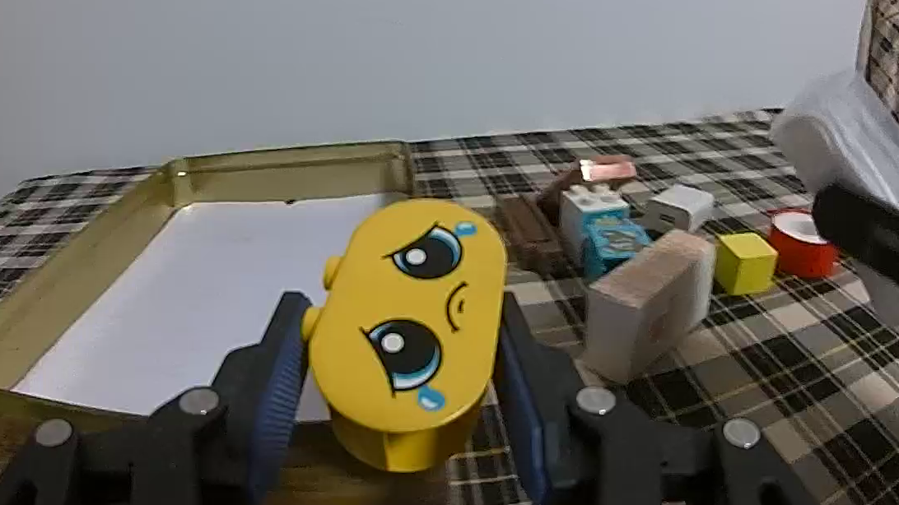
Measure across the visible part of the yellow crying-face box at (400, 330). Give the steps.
Actual span: about 3.3 cm
Edge pixels: (324, 304), (493, 362)
Apparent span = sqrt((493 - 324)^2 + (362 - 304)^2) = 179 px
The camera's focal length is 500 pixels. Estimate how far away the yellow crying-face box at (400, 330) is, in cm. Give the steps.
Depth = focal length * actual span / apparent span = 500 * 3.3 / 179 = 9.2 cm
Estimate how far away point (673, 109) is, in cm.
58.0
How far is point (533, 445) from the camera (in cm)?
6.5
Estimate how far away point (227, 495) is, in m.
0.059
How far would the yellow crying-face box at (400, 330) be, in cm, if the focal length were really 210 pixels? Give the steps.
Depth = focal length * actual span / apparent span = 210 * 3.3 / 179 = 3.9 cm
